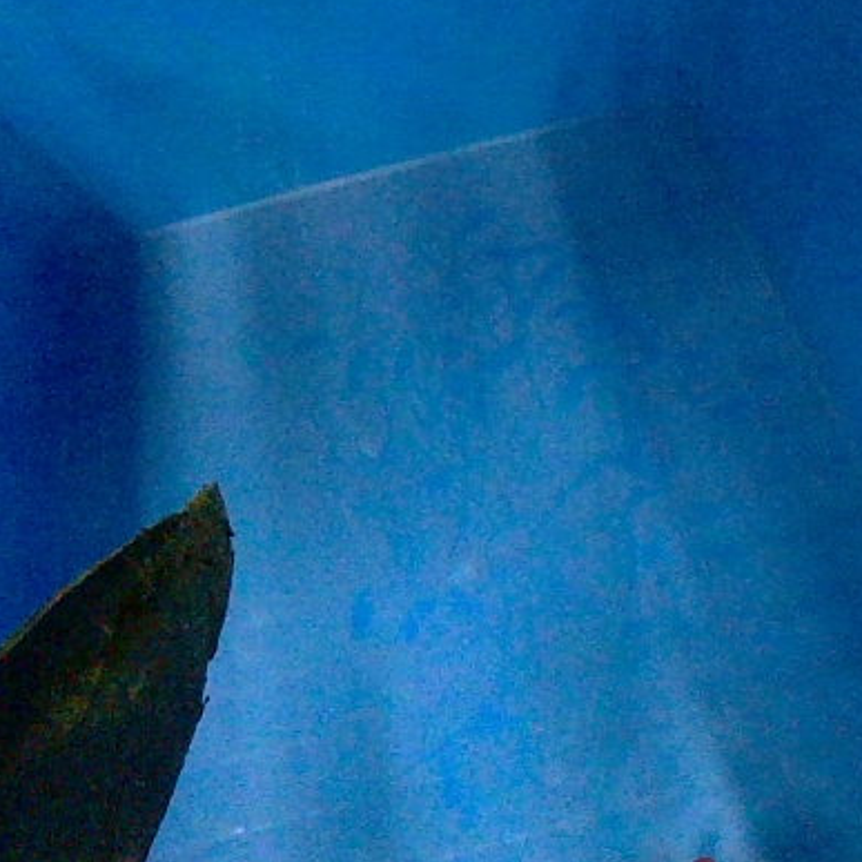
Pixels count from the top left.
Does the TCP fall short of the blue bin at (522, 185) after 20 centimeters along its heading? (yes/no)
Yes.

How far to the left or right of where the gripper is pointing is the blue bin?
0.5 centimeters to the left.

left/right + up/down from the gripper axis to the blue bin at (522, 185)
0.5 centimeters to the left and 8.0 centimeters down.

